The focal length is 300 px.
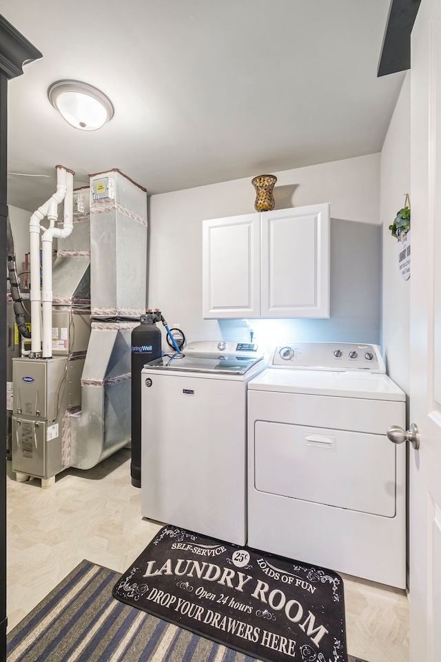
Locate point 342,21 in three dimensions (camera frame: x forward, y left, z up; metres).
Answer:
(1.26, -0.52, 1.31)

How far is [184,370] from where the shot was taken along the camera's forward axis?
1.85 meters

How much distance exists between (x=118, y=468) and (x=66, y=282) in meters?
1.74

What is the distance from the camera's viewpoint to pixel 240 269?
226 centimetres

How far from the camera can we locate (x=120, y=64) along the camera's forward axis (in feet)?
4.81

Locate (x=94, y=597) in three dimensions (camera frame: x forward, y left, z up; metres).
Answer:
(1.39, 0.59, -1.25)

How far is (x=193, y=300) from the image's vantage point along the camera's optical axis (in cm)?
283

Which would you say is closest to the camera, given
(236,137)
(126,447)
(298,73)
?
(298,73)

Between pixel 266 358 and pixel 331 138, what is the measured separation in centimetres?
167

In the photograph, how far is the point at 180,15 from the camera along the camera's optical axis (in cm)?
123

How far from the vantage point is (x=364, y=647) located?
3.91 feet

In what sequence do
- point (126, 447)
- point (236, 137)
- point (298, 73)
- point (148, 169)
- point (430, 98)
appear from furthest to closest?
point (126, 447) → point (148, 169) → point (236, 137) → point (298, 73) → point (430, 98)

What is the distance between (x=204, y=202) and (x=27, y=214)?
7.07ft

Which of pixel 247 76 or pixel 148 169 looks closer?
pixel 247 76

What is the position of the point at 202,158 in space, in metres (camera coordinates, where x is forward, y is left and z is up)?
(2.29, 0.14, 1.33)

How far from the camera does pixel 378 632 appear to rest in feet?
4.10

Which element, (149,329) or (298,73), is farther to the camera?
(149,329)

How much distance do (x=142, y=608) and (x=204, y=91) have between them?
8.53 feet

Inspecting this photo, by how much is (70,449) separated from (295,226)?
2570mm

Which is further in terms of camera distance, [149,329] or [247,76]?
[149,329]

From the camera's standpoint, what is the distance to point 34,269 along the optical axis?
2.38m

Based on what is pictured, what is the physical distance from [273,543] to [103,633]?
0.87m

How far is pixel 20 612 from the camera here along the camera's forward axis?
1325 millimetres
